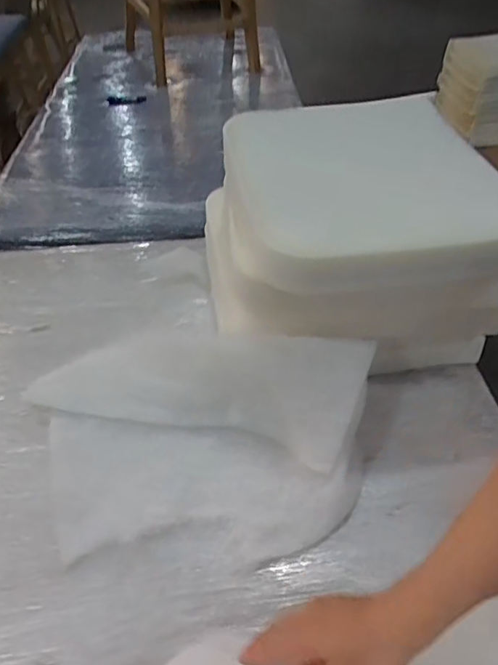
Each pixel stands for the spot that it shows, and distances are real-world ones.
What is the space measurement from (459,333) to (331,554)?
0.388m

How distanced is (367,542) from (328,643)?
0.838 feet

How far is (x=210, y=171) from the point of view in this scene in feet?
4.689

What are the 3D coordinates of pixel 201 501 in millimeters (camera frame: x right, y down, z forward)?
(-65, 231, 713)

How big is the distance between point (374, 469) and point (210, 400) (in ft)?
0.859

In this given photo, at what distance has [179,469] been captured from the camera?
2.419 ft

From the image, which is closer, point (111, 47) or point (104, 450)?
point (104, 450)

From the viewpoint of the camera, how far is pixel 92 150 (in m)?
1.511

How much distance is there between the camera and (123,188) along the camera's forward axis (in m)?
1.270

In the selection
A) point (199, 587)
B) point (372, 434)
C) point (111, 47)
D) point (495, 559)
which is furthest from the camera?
point (111, 47)

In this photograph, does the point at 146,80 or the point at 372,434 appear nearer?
the point at 372,434

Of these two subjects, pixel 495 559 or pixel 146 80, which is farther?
pixel 146 80

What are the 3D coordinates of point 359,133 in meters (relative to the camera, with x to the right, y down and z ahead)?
(0.212, -0.381, 1.028)

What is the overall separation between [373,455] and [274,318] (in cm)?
25.5

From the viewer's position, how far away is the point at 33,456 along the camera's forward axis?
780 mm

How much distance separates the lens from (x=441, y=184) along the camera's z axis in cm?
106.6

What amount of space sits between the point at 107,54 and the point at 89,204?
116.2 cm

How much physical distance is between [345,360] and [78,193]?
0.881m

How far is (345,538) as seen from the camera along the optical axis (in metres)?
0.687

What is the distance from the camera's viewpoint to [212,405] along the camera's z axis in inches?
30.75

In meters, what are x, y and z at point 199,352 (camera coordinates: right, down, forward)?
(-0.072, 0.029, 0.769)

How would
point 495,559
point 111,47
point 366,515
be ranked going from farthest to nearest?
point 111,47
point 366,515
point 495,559

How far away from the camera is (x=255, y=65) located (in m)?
1.996
